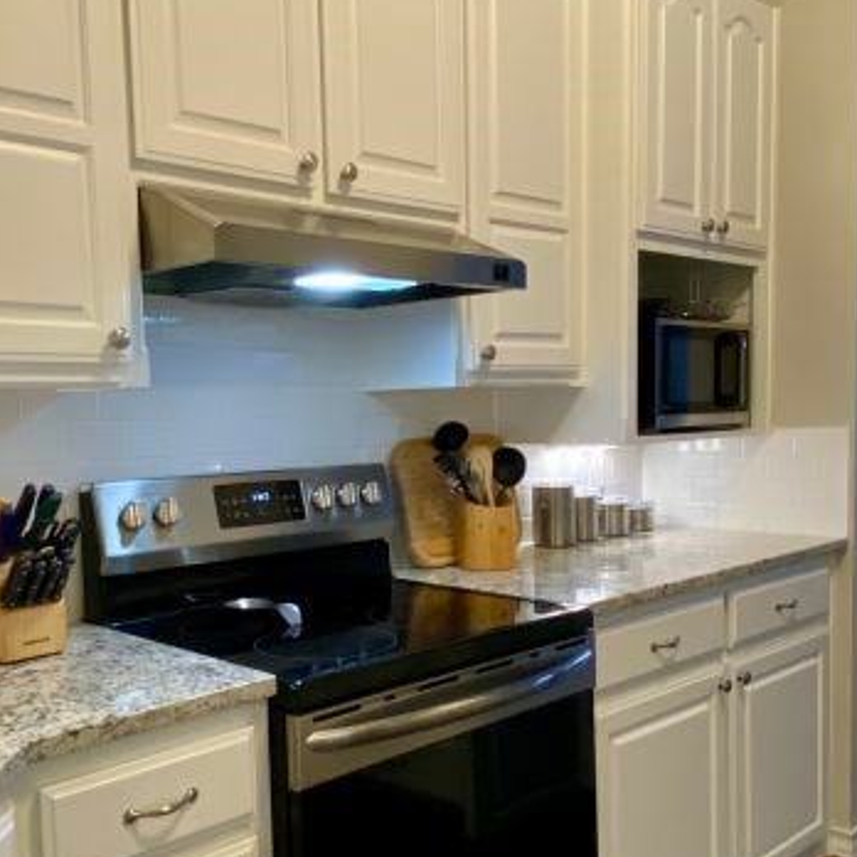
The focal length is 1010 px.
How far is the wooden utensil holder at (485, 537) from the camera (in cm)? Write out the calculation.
Opposite edges: (490, 503), (490, 573)
True size ≈ 16.2 cm
Apparent size = 573 - 503 = 70 px
Depth = focal length × true size / apparent size = 1010 × 16.2 / 70 = 233.7 cm
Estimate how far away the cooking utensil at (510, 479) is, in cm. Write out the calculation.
Opposite edges: (504, 444), (504, 505)
True size ≈ 14.6 cm
Apparent size = 505 - 444 = 61 px
Depth = focal length × true size / apparent size = 1010 × 14.6 / 61 = 241.7 cm
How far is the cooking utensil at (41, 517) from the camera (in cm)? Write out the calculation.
Opposite edges: (32, 485), (32, 551)
True size ≈ 10.1 cm
Apparent size = 551 - 485 = 66 px
Depth = focal length × true size / apparent size = 1010 × 10.1 / 66 = 154.6 cm
